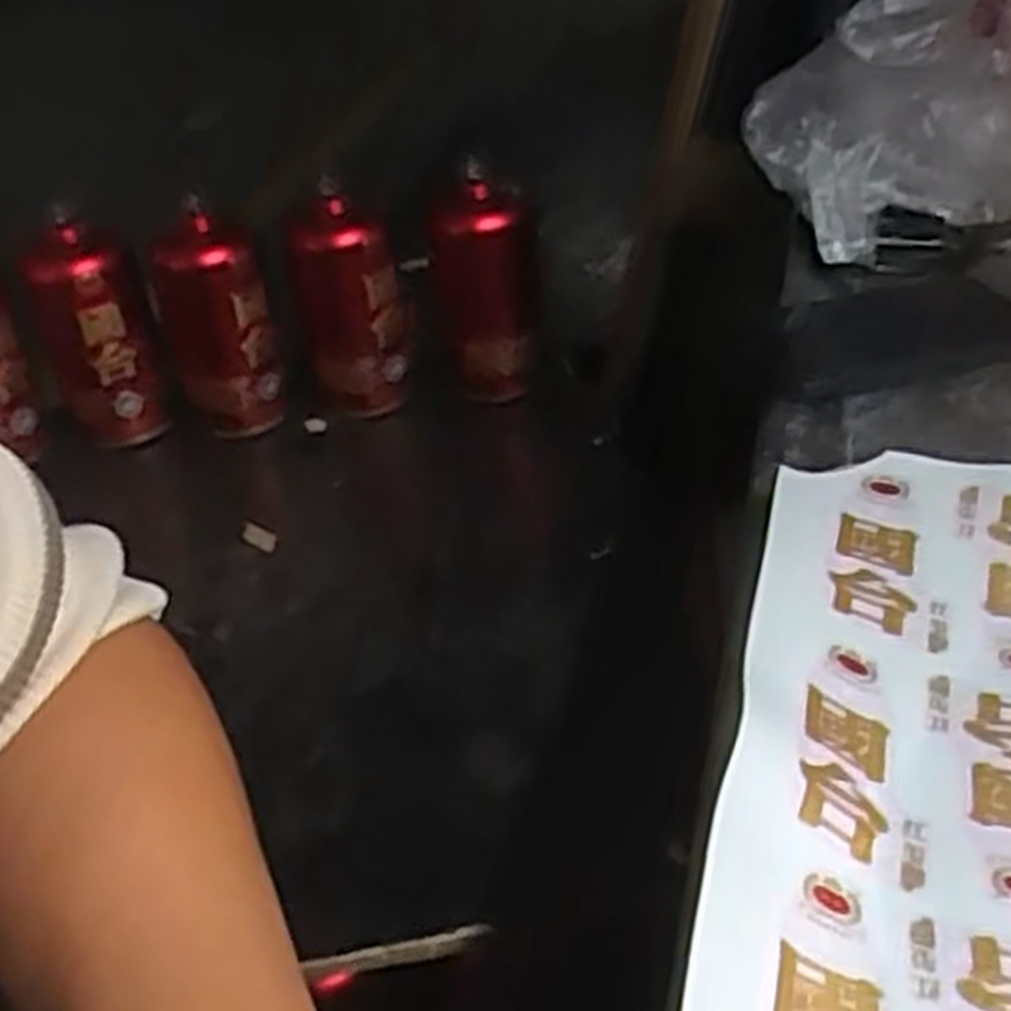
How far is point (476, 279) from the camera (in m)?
0.896
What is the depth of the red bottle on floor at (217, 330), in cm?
91.6
